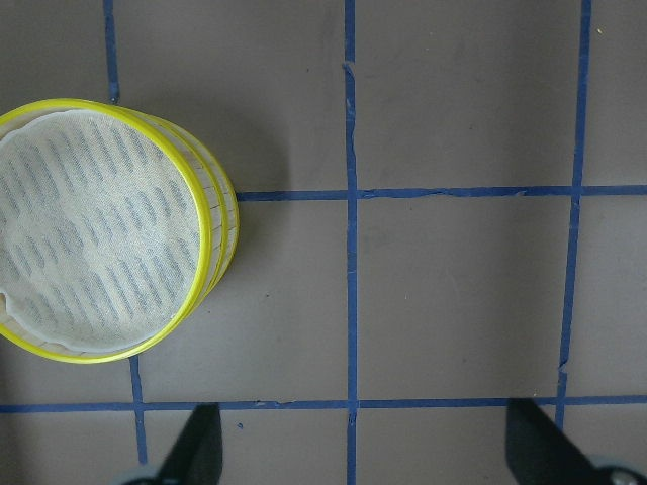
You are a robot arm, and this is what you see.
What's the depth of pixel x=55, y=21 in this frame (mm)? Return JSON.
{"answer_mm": 468}
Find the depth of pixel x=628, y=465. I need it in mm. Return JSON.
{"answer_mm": 546}
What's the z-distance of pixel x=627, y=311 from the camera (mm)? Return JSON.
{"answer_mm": 515}
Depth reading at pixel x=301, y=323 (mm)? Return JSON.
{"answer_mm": 521}
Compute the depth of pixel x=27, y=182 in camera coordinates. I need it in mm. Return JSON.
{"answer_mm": 400}
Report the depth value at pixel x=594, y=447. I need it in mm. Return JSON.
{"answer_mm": 543}
